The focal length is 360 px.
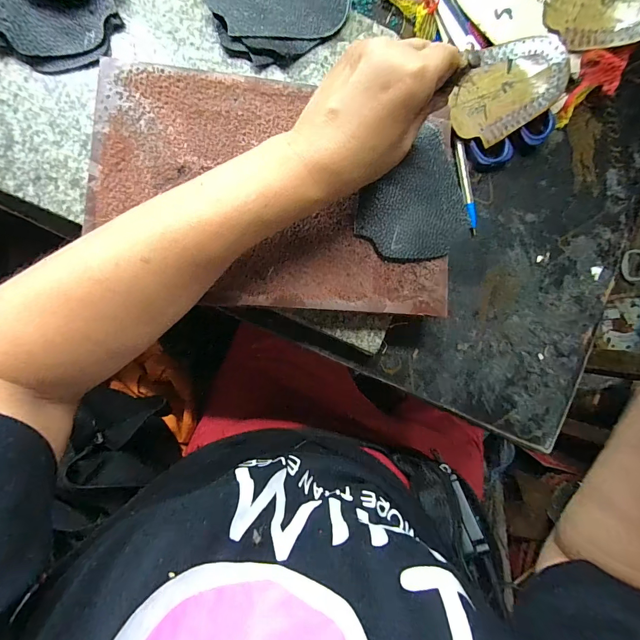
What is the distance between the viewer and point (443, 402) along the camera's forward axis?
330 mm

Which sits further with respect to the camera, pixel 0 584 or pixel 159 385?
pixel 159 385

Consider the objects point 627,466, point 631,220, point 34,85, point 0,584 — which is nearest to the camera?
point 0,584

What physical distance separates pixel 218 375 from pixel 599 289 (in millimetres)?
463

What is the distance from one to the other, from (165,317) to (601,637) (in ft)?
1.04

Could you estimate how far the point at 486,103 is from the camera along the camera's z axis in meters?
0.34

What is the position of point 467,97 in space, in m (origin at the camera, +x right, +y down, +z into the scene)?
(0.137, -0.207, 0.338)

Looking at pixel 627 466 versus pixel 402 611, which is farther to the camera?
pixel 627 466

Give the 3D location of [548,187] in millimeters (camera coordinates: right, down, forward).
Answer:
(224, -131, 359)

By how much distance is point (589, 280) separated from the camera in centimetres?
35.8

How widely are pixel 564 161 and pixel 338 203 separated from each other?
9.86 inches

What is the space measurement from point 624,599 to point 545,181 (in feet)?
1.11

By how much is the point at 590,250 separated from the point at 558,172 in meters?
0.08

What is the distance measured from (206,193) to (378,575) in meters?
0.24

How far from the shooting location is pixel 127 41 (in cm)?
29.0

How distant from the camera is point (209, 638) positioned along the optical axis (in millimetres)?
164

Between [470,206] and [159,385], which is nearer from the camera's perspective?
[470,206]

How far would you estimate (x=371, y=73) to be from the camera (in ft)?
0.66

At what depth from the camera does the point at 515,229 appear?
1.153 ft

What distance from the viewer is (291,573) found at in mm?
208

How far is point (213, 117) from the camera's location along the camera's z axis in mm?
275

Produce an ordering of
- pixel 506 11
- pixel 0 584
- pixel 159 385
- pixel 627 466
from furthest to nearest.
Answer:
pixel 159 385
pixel 506 11
pixel 627 466
pixel 0 584

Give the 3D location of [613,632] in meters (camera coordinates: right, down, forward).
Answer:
(0.171, 0.182, 0.212)
